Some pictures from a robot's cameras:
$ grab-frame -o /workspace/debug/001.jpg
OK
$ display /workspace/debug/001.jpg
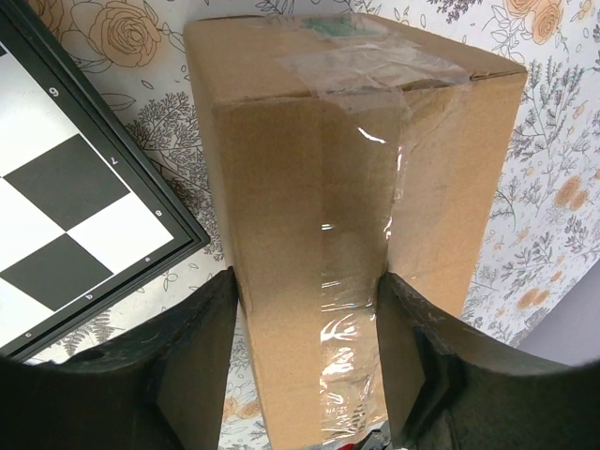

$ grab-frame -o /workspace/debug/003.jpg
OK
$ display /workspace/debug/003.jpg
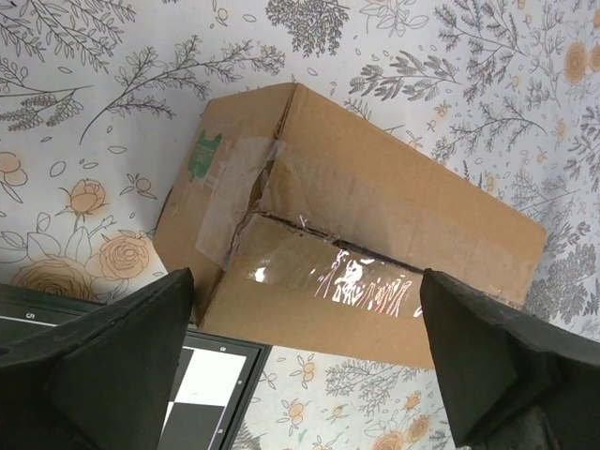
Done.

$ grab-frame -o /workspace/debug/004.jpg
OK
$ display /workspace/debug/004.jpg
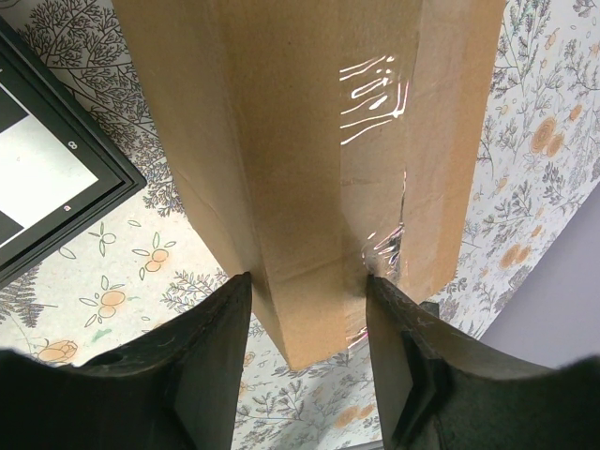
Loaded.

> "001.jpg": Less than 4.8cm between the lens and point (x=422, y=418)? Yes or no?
No
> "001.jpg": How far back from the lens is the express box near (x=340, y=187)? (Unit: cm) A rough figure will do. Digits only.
11
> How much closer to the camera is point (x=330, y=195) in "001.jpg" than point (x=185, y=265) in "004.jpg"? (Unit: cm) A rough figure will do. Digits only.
14
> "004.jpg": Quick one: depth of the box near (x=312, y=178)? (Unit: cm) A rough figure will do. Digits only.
11
